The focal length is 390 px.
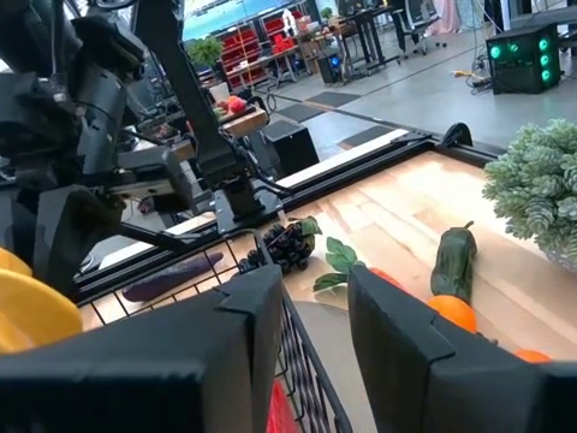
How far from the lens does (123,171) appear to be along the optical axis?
0.269 metres

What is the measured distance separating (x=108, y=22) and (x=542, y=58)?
3.634 metres

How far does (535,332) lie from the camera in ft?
1.092

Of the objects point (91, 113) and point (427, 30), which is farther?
point (427, 30)

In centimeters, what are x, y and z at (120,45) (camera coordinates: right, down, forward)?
(-14.2, -14.5, 32.9)

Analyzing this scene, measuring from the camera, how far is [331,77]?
5251 millimetres

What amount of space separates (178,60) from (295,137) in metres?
1.797

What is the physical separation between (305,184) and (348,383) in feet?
1.559

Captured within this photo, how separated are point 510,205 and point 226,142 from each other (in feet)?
1.436

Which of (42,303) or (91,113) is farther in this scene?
(91,113)

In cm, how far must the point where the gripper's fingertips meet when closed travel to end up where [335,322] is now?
33.6

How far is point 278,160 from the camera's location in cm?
231.9

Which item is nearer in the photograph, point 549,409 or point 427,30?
point 549,409

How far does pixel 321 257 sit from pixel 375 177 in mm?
255

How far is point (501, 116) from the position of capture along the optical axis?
2.954 m

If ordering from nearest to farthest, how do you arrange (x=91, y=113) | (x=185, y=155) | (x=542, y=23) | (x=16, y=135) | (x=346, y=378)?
(x=16, y=135), (x=91, y=113), (x=346, y=378), (x=185, y=155), (x=542, y=23)

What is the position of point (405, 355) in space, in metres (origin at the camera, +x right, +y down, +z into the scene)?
(0.021, 0.025, 0.071)

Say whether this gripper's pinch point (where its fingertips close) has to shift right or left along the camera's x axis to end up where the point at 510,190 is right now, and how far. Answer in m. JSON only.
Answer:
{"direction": "right", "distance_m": 0.194}

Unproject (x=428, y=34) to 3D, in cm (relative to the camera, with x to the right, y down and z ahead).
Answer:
(189.2, -246.2, 532.1)

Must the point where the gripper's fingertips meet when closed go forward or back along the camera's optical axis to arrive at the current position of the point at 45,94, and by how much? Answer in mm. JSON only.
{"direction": "forward", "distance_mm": 137}

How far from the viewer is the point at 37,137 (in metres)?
0.248

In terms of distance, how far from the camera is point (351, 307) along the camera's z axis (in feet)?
0.337

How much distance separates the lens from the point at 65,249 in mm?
240

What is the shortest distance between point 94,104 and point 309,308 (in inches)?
12.24

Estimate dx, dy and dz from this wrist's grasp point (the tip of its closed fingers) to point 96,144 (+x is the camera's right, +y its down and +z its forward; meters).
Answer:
(-0.142, -0.068, 0.162)

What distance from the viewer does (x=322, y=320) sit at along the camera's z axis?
439 millimetres

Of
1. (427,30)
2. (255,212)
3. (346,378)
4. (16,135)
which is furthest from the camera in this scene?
(427,30)
